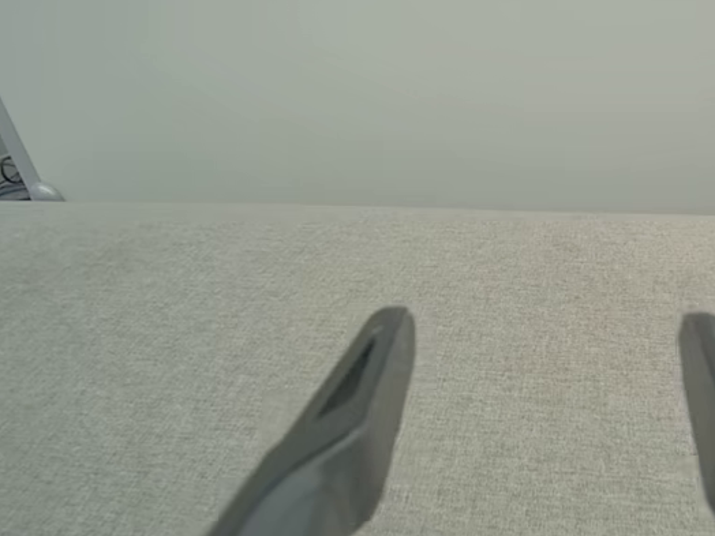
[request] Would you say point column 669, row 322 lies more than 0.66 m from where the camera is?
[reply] no
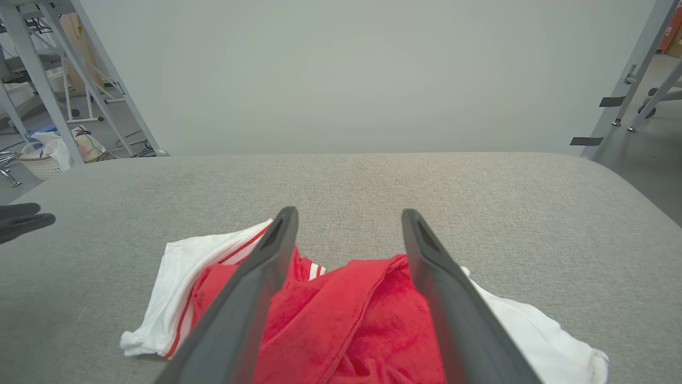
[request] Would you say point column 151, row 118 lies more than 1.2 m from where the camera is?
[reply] no
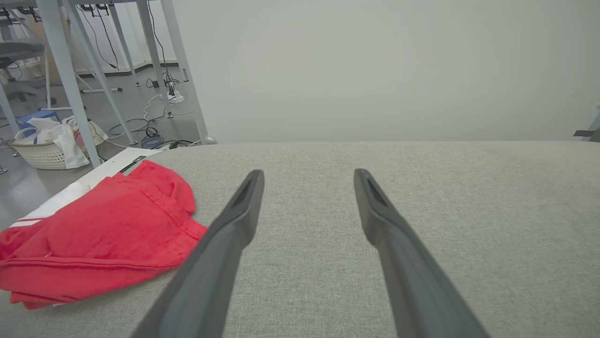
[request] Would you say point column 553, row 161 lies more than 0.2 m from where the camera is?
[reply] yes
